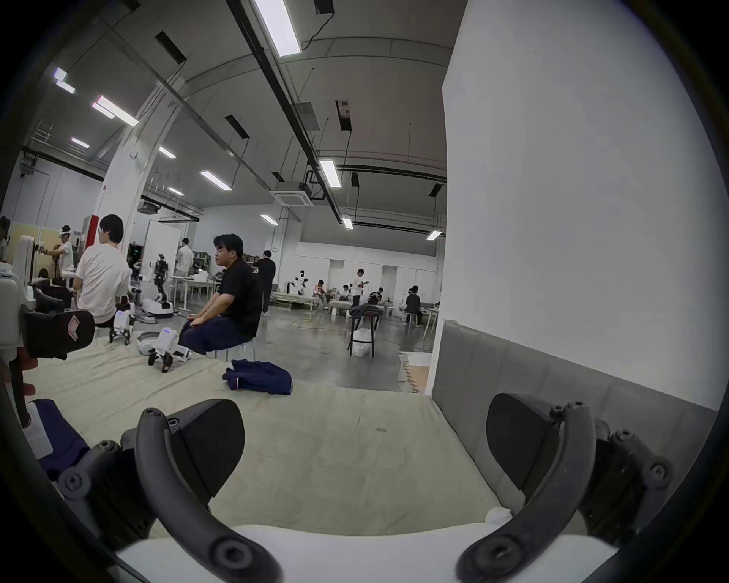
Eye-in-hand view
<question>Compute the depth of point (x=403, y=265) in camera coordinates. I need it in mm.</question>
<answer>about 8402 mm</answer>
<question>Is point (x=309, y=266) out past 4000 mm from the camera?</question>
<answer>yes</answer>
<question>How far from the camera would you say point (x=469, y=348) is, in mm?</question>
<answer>about 669 mm</answer>
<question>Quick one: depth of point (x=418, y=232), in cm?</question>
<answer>about 855.9 cm</answer>
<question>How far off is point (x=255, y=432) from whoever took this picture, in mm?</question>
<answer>about 508 mm</answer>
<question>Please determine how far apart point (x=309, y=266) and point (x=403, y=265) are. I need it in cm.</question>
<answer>about 371.2 cm</answer>
